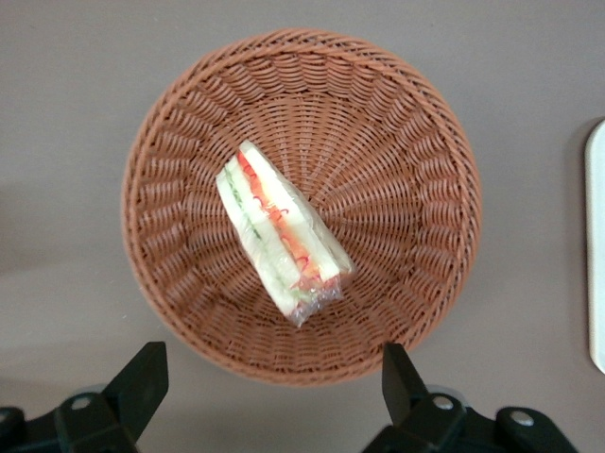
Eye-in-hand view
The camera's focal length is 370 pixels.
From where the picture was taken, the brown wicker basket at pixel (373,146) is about 13 inches away.
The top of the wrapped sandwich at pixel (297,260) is 4 inches above the tabletop.
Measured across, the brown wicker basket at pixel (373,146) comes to 11 inches.
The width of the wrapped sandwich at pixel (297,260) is 2 inches.
